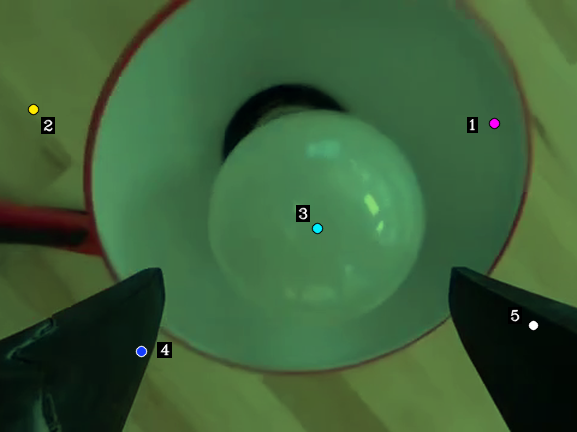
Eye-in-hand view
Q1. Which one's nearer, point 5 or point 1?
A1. point 5

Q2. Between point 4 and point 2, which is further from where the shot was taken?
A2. point 2

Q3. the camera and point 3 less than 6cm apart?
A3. no

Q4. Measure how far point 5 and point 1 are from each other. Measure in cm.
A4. 5.6cm

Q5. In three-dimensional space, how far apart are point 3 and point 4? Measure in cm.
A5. 5.2cm

